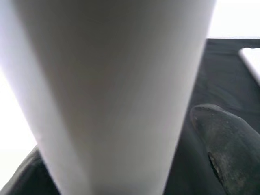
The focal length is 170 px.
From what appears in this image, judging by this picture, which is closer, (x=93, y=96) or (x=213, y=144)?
(x=93, y=96)

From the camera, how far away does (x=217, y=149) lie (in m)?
0.062

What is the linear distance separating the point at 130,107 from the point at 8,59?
0.048 m

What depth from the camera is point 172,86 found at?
0.210ft

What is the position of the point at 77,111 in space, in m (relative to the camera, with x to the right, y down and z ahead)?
(-0.014, 0.004, 0.044)

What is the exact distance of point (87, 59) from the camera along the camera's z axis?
0.038m

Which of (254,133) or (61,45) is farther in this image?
(254,133)

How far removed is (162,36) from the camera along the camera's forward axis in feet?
0.133

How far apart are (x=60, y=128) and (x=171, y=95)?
41 mm

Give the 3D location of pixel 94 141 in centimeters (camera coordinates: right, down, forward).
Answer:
(-1.0, 1.3, 4.7)

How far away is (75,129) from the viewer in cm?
4.7

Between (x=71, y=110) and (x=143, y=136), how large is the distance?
0.022 metres

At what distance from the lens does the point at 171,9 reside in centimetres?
4.4

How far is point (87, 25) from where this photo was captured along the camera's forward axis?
0.036 metres

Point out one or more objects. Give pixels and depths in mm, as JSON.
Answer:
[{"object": "leg", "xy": [110, 93], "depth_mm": 41}]

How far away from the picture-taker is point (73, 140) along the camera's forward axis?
0.048 meters
